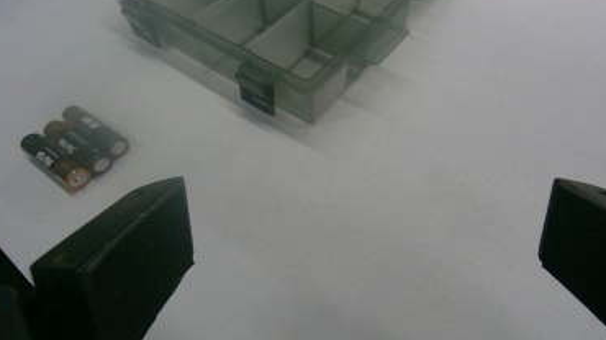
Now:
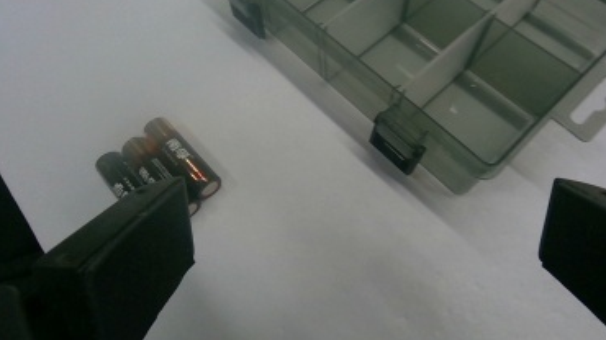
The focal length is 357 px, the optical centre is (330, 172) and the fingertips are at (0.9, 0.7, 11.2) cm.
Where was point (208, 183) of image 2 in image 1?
[116, 143]
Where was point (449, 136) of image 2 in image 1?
[284, 71]
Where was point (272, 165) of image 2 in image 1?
[170, 129]
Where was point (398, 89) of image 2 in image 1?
[245, 47]
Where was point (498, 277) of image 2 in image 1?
[344, 172]
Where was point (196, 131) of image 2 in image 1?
[105, 112]
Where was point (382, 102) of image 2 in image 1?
[239, 62]
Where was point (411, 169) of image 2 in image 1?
[272, 111]
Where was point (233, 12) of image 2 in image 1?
[133, 30]
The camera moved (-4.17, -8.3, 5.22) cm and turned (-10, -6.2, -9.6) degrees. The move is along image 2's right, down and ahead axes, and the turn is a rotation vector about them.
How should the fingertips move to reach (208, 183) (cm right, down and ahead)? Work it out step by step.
In image 1: (116, 143)
Lens distortion: small
With the camera's turn undone = (116, 143) rotated by (10, 6.2, 9.6) degrees = (171, 50)
Parallax in y = 50 - 183 = -133 px
Pixels from centre = 50 - 172 = -122 px
Depth = (focal length * move down - pixels from centre * move ahead) / parallax = (357 * (-8.3) - (-122) * 5.22) / (-133) = (-2963.1 - (-636.84)) / (-133) = -2326.26 / (-133) = 17.5 cm
Right of the camera = (x - centre x) * depth / focal length = (208 - 330) * 17.5 / 357 = -6.0 cm
Down from the camera = (y - centre y) * depth / focal length = (183 - 172) * 17.5 / 357 = 0.5 cm
Offset = (right, down, depth) - fingertips = (-6.0, 0.5, 17.5) - (0.9, 0.7, 11.2) = (-6.9, -0.2, 6.3) cm
Would the fingertips close on that exact spot? no
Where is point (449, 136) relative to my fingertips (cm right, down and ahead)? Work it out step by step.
In image 1: (284, 71)
Lens distortion: small
With the camera's turn undone = (284, 71) rotated by (10, 6.2, 9.6) degrees = (345, -3)
Parallax in y = -3 - 136 = -139 px
Pixels from centre = -3 - 172 = -175 px
Depth = (focal length * move down - pixels from centre * move ahead) / parallax = (357 * (-8.3) - (-175) * 5.22) / (-139) = (-2963.1 - (-913.5)) / (-139) = -2049.6 / (-139) = 14.7 cm
Right of the camera = (x - centre x) * depth / focal length = (449 - 330) * 14.7 / 357 = 4.9 cm
Down from the camera = (y - centre y) * depth / focal length = (136 - 172) * 14.7 / 357 = -1.5 cm
Offset = (right, down, depth) - fingertips = (4.9, -1.5, 14.7) - (0.9, 0.7, 11.2) = (4.0, -2.2, 3.5) cm
Would the fingertips close on that exact spot? no
